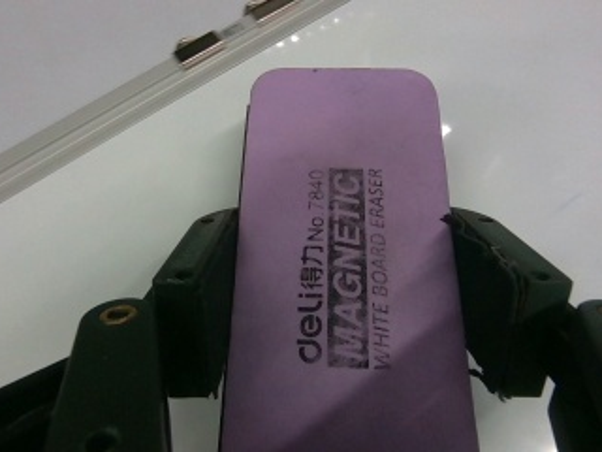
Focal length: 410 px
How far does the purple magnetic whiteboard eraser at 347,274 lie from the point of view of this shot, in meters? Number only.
0.083
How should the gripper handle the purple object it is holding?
Grip it evenly by its two long sides with moderate pressure so that it neither slips nor is crushed.
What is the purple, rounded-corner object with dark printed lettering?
A magnetic whiteboard eraser
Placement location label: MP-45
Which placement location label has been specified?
MP-45
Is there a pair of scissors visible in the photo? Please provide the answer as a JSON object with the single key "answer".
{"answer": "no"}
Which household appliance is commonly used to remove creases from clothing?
An iron
